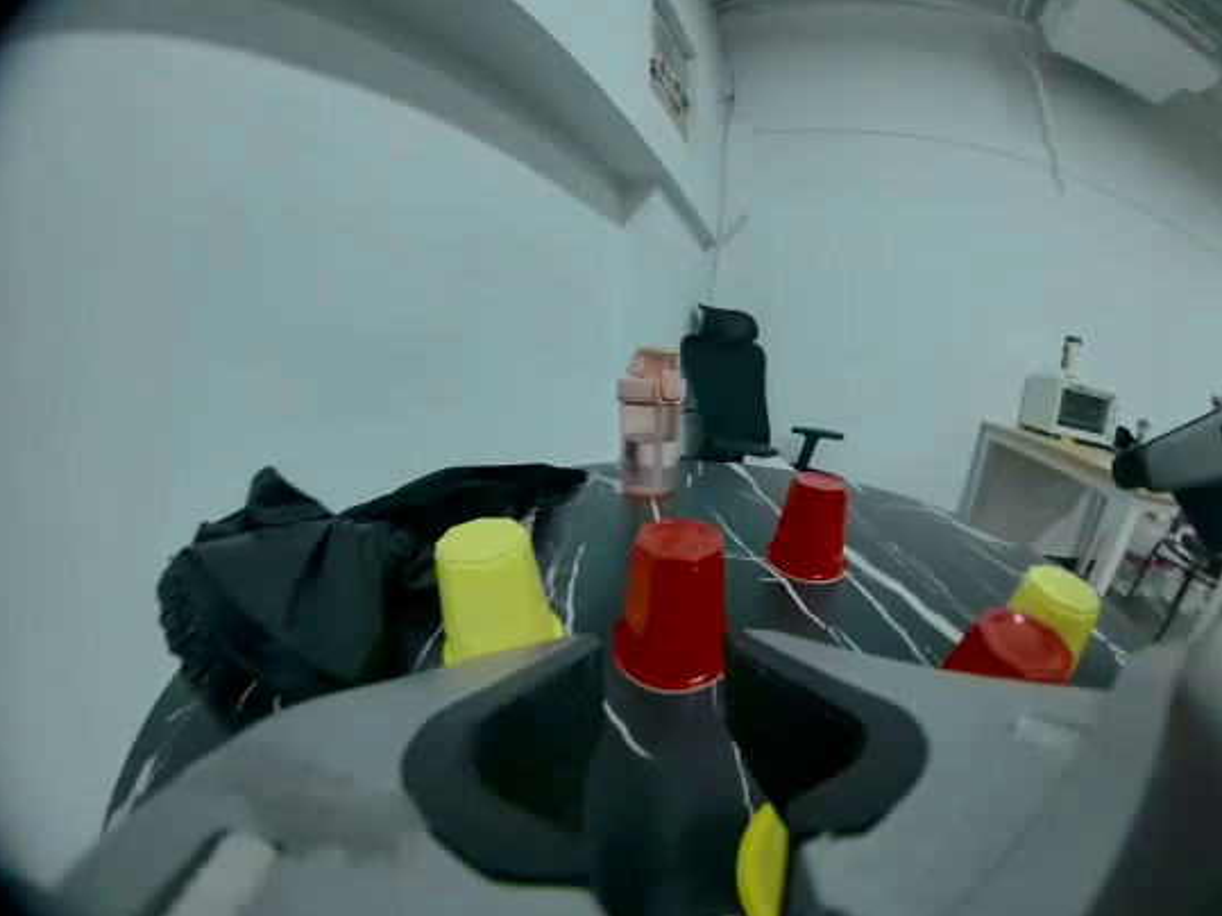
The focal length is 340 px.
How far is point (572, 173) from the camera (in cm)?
70.2
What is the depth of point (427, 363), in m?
0.481
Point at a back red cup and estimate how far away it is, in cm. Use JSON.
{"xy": [669, 604], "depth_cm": 16.0}
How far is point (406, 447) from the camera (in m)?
0.470
